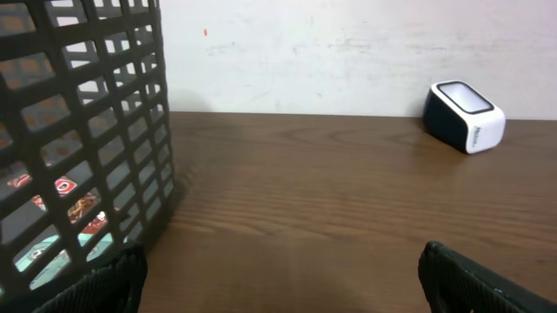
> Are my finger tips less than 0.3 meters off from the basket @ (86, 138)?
yes
